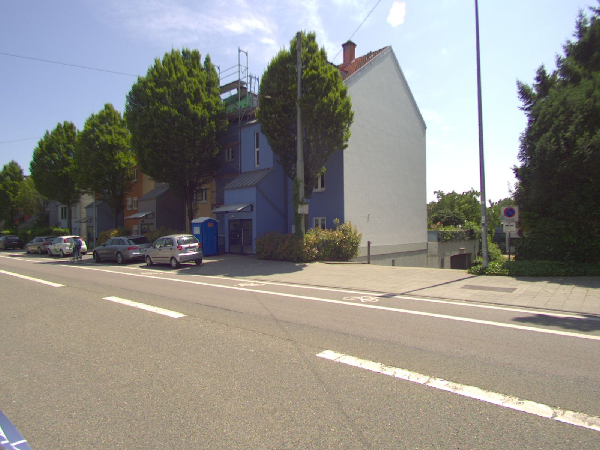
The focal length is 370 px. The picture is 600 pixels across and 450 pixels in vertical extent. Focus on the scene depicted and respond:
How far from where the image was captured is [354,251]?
2004cm

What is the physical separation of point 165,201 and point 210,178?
4.27 m

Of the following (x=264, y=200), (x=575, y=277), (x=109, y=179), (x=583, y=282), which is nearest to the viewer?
(x=583, y=282)

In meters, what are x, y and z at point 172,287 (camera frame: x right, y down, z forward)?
(-3.52, 1.68, 10.20)

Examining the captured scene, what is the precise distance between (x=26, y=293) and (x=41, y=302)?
1770 millimetres

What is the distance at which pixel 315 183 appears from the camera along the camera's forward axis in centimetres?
1917

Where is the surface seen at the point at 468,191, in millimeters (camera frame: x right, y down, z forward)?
(22322, -4277, 50613)

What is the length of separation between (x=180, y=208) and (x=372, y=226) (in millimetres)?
15964

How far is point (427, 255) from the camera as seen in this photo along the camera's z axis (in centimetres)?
2920

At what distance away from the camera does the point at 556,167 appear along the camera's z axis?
12.8 metres

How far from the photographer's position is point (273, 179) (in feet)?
73.4

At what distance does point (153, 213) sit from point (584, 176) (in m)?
26.2

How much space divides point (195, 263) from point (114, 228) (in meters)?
18.7

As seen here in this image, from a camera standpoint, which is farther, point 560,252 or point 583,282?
point 560,252

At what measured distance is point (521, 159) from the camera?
47.3 feet

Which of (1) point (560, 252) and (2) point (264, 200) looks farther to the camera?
(2) point (264, 200)

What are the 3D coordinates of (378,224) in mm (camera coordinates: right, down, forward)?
(4829, -33, 23303)

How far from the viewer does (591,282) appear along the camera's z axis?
10545 millimetres

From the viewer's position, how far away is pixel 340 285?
37.4 feet

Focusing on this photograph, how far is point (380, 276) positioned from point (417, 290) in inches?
114

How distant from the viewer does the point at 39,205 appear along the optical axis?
43.1 meters

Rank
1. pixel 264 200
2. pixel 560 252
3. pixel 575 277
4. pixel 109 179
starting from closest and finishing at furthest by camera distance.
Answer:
pixel 575 277, pixel 560 252, pixel 264 200, pixel 109 179

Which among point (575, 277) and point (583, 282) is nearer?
point (583, 282)
